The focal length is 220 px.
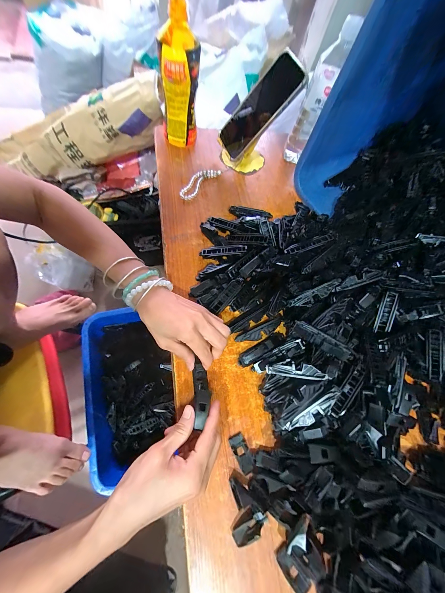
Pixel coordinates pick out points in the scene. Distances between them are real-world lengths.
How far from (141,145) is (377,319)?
0.80m

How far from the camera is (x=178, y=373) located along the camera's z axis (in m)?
0.30

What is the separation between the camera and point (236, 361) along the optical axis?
317mm

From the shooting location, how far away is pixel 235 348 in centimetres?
32.5

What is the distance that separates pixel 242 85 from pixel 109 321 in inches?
40.02

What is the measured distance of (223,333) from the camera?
0.28m

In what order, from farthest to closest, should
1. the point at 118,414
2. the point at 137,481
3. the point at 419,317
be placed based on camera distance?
the point at 118,414 → the point at 419,317 → the point at 137,481

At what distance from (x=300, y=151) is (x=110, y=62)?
99.1cm

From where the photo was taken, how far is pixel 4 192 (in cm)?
26.3

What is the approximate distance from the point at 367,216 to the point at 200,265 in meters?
0.32

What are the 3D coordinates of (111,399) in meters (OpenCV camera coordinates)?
(-0.295, 0.273, 0.584)

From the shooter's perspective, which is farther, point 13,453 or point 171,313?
point 13,453

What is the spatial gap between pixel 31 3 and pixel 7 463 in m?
1.66

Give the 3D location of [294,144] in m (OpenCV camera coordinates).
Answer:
(0.159, -0.336, 0.487)

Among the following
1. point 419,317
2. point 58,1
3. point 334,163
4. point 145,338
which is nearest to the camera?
point 419,317

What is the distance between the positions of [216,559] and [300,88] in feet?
2.11

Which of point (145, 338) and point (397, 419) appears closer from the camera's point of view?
point (397, 419)

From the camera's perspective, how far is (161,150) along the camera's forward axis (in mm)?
456

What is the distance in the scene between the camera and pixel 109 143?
666 mm

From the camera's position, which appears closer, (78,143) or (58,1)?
(78,143)

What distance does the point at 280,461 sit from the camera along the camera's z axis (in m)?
0.26

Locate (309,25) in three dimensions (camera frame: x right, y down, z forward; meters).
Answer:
(0.494, -1.535, 1.247)

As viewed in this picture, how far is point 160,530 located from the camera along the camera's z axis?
686 millimetres
